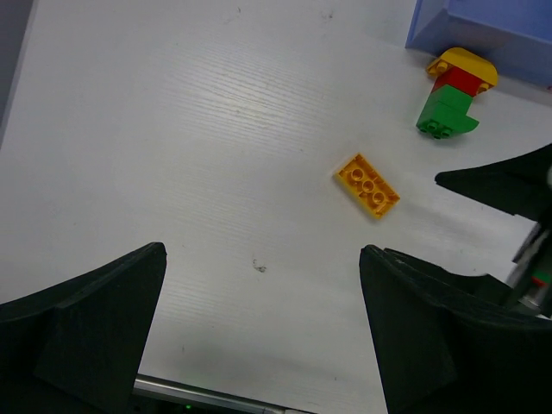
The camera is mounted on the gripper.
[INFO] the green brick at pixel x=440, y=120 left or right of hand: Right.
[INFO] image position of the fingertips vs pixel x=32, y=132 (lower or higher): Lower.
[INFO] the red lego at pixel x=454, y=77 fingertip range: 29.6 centimeters.
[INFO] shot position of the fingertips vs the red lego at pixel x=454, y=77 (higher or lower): Lower.
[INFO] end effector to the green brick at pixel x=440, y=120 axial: 19.5 centimeters.
